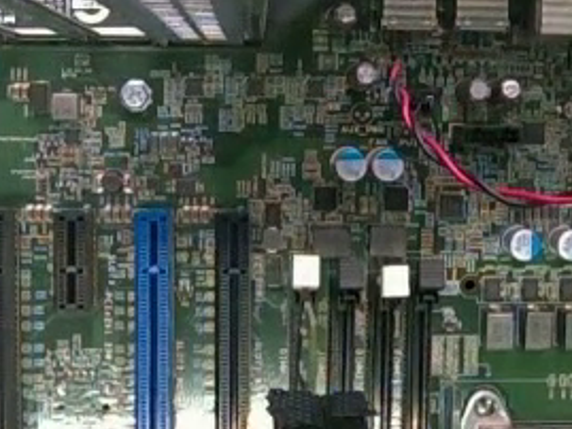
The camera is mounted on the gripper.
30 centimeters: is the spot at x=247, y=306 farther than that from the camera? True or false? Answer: false
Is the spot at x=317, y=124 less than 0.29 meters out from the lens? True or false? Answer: true
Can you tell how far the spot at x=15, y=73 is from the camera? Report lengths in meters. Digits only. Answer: 0.216
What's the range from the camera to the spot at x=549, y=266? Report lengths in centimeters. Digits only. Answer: 22.7
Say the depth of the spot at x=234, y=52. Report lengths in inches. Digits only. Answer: 8.6
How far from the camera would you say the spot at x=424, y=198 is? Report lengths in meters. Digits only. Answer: 0.223
